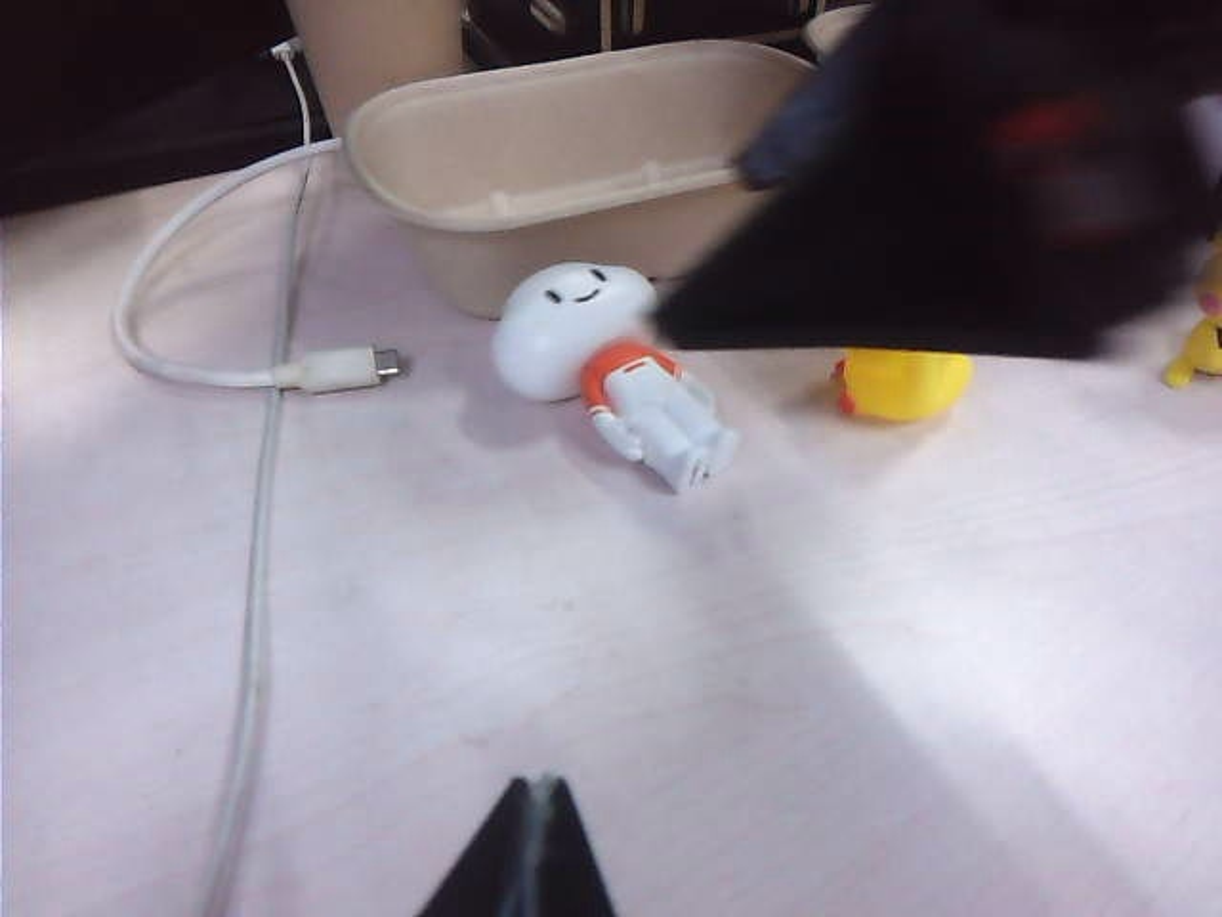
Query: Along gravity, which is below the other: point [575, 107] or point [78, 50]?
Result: Point [575, 107].
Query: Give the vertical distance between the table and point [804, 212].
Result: 10.7 centimetres.
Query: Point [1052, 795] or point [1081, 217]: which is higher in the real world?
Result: Point [1081, 217].
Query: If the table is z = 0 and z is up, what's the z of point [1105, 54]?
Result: 14.5 centimetres.
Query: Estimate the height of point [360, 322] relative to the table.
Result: 0.0 centimetres.
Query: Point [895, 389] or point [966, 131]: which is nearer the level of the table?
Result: Point [895, 389].
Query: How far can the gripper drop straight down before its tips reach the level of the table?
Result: 8.9 centimetres.
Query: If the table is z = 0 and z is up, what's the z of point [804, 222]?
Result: 10.5 centimetres.
